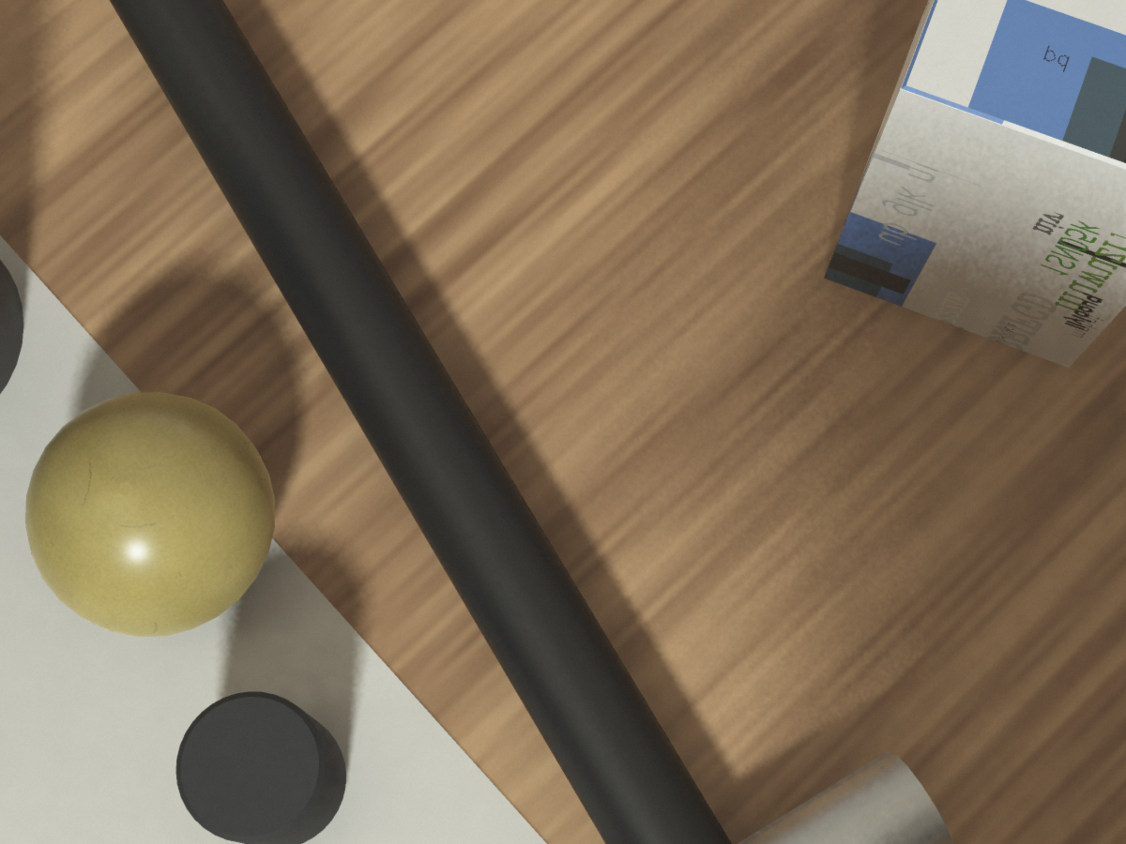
Query: I'm wondering how far the cylinder at (260, 771) is from point (545, 674). Use cm. Roughly is fine. Digits only.
Result: 7
Query: What's the range from the camera to the ball at (149, 514)? Use cm. Roughly is fine. Digits only.
Result: 43
Query: Find the distance between point (189, 430) and the camera. Use cm. Roughly is fine. Digits only.
Result: 44
